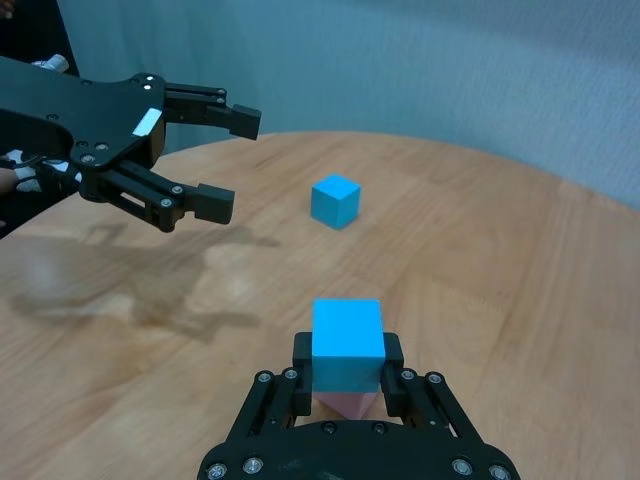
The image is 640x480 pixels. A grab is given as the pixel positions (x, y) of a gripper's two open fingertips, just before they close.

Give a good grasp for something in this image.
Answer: [[304, 194], [365, 227]]

